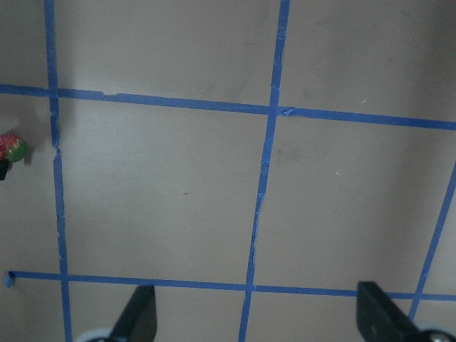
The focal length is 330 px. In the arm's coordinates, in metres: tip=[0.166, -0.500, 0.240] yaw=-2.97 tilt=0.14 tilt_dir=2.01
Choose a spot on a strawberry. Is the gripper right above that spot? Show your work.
Strawberry: pixel (13, 147)
Spot straight below the gripper: (233, 173)
Gap right in the picture ≈ -0.235 m
Gap up in the picture ≈ 0.042 m
Picture right, in the arm's axes = (cos(yaw), sin(yaw)) = (cos(-2.97), sin(-2.97)) = (-0.985, -0.171)
Picture up, in the arm's axes = (-sin(yaw), cos(yaw)) = (0.171, -0.985)
Move = gap right × picture right + gap up × picture up = -0.235 × (-0.985, -0.171) + 0.042 × (0.171, -0.985) = (0.239, -0.001) m
Target = tip + move = (0.166, -0.500) + (0.239, -0.001) = (0.405, -0.501) m
Length of the move = √(0.239² + (-0.001)²) = 0.239 m
Lined up (within 0.02 m)? 0.239 ≥ 0.02, so no
